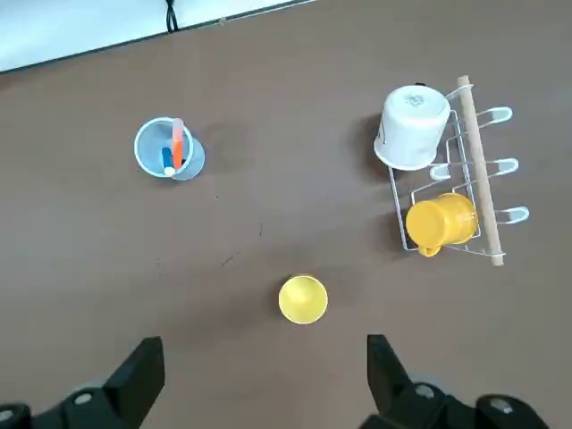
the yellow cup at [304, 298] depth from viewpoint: 580 millimetres.
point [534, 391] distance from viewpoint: 617 millimetres.
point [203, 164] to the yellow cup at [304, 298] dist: 293 millimetres.
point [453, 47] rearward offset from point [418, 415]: 518 millimetres.
